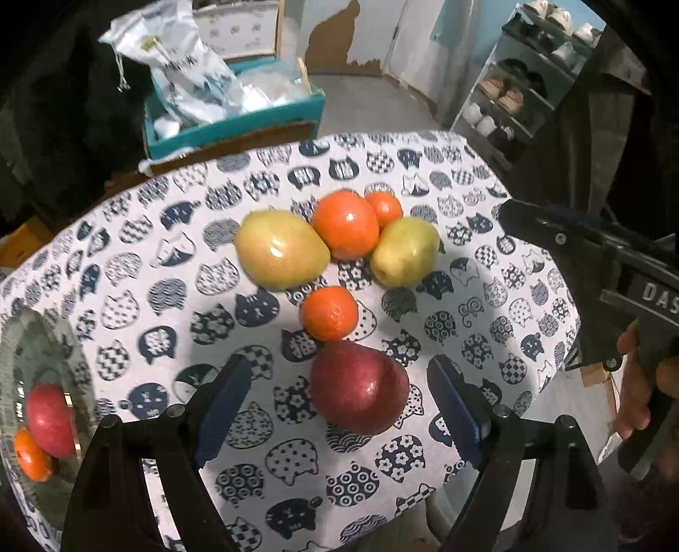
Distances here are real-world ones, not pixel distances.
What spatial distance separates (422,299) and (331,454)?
0.177 metres

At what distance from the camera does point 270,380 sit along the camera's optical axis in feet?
0.662

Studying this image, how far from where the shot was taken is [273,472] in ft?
0.533

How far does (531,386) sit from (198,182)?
43.6cm

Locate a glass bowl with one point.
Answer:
(46, 340)

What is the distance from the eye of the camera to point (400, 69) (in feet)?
4.132

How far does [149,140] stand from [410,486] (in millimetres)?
574

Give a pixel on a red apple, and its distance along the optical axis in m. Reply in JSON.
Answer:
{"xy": [358, 386], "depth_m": 0.148}

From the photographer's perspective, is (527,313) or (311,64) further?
(311,64)

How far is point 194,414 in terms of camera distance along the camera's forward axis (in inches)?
2.77

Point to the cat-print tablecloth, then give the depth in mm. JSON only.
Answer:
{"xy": [127, 272], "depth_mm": 192}

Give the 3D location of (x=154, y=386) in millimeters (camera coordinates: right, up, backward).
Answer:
(-150, -82, -163)

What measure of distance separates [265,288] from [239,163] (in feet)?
0.502

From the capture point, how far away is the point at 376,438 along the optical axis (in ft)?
0.613

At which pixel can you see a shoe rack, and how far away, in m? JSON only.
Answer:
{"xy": [509, 97], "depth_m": 0.650}

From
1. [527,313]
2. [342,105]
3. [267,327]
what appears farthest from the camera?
[342,105]

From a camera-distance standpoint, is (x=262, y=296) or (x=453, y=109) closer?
(x=262, y=296)

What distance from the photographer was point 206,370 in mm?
188

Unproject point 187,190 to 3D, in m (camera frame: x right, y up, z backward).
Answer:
(-0.169, 0.108, -0.243)

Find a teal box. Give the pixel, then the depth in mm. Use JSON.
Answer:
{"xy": [238, 123], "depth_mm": 365}

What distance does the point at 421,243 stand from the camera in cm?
22.4

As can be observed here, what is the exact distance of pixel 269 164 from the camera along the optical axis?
276mm

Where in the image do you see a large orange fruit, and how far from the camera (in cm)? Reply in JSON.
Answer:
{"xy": [346, 225], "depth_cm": 22.1}
